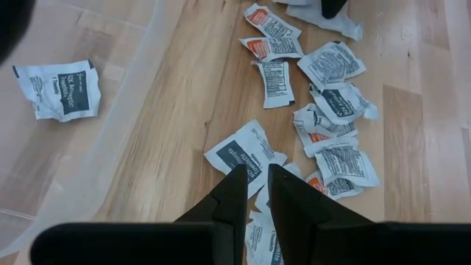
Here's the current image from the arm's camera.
> Aligning with the white wrapper at (59, 85). Lateral correction? Vertical correction?
To center the white wrapper at (59, 85) on the tool axis, the gripper moves 14.8 cm left and 2.9 cm up.
> Along the direction of approach, how far does the white wrapper at (59, 85) lie ahead of the tips?
The gripper's remaining advance to be level with the white wrapper at (59, 85) is 8.8 cm.
